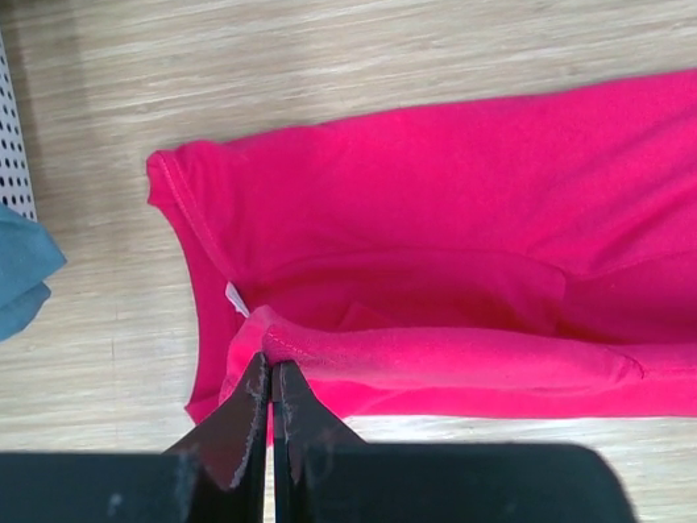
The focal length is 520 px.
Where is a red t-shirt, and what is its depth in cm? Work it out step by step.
Location: (493, 257)
Endpoints: (426, 105), (432, 412)
Apparent size = √((432 − 426)² + (412 − 105)²) = 307 px
True size ≈ 19.8 cm
Depth = focal length × true size / apparent size = 520 × 19.8 / 307 = 33.5 cm
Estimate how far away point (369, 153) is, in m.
0.332
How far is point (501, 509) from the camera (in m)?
0.032
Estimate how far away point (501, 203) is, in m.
0.330
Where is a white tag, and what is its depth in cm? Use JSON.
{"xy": [233, 295], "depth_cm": 34.9}
